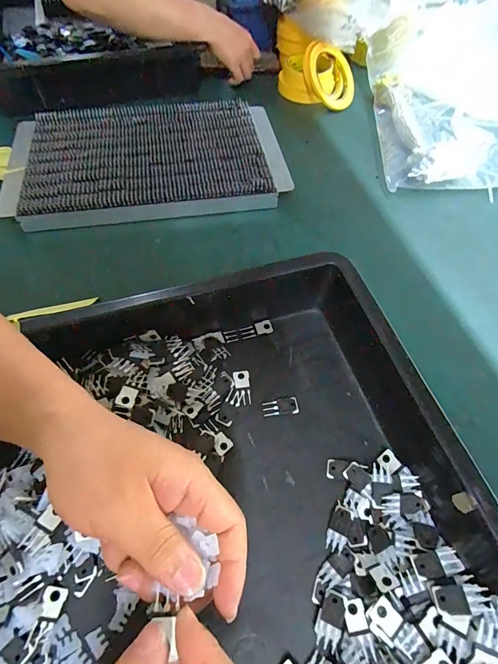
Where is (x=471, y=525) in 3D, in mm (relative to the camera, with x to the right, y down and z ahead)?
(170, 148, 265)

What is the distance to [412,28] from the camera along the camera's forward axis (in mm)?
680

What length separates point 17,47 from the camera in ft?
2.225

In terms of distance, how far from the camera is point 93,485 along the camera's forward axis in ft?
0.583

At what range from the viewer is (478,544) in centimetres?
25.7

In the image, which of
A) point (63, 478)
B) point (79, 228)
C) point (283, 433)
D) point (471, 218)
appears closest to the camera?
point (63, 478)

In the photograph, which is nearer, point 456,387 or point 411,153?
point 456,387

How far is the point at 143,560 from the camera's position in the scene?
172 mm

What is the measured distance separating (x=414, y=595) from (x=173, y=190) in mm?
481

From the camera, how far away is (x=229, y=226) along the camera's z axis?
0.498 meters

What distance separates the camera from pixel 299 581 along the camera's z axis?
26.5 cm

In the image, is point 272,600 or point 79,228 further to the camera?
point 79,228

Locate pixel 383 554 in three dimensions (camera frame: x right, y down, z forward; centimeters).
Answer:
(10.1, 16.7, 26.0)

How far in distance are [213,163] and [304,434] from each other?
1.267 ft

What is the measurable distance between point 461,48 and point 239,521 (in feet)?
2.961

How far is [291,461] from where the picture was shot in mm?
311

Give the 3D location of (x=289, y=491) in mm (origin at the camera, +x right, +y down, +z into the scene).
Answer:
(35, 138, 298)

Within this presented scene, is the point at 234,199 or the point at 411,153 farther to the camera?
the point at 411,153

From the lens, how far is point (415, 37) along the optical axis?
0.683 metres

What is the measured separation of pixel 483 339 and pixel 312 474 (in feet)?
0.843

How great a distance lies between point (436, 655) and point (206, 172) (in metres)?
0.529

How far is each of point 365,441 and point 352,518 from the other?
0.217 ft

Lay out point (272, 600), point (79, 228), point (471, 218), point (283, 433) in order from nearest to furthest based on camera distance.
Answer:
point (272, 600) → point (283, 433) → point (79, 228) → point (471, 218)
